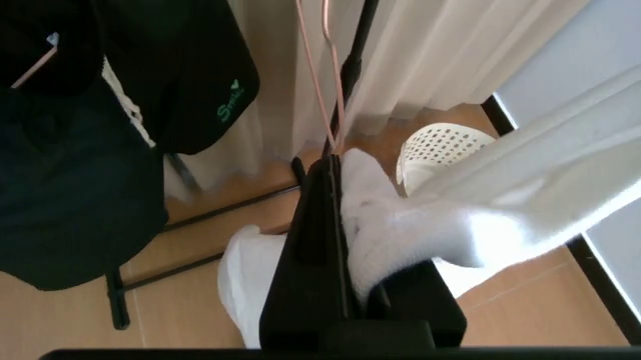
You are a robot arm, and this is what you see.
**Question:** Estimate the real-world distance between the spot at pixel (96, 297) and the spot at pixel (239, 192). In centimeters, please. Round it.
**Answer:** About 60 cm, straight-line.

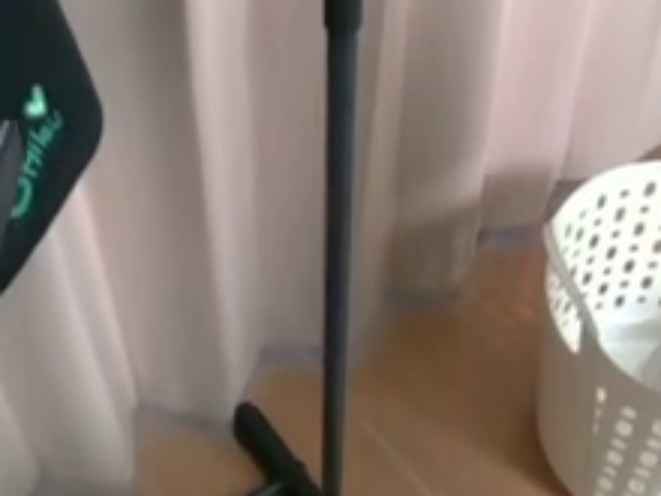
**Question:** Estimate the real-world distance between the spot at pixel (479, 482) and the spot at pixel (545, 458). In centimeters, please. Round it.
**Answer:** About 10 cm, straight-line.

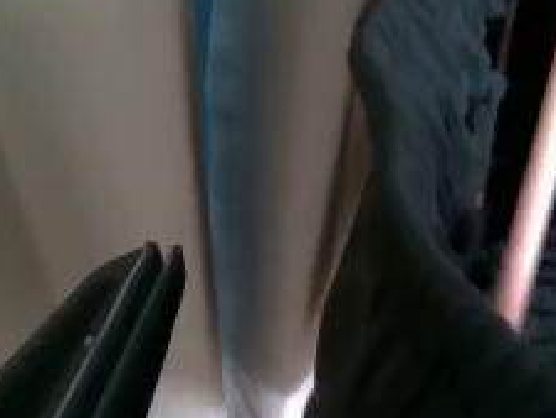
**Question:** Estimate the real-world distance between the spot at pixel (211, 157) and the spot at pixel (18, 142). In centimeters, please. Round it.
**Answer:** About 12 cm, straight-line.

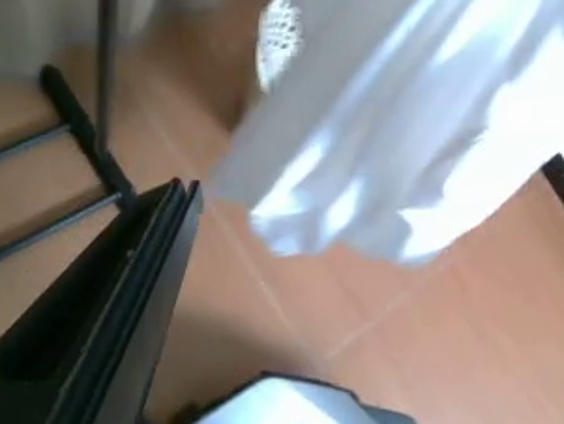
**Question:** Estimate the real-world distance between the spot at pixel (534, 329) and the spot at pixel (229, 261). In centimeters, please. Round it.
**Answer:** About 77 cm, straight-line.

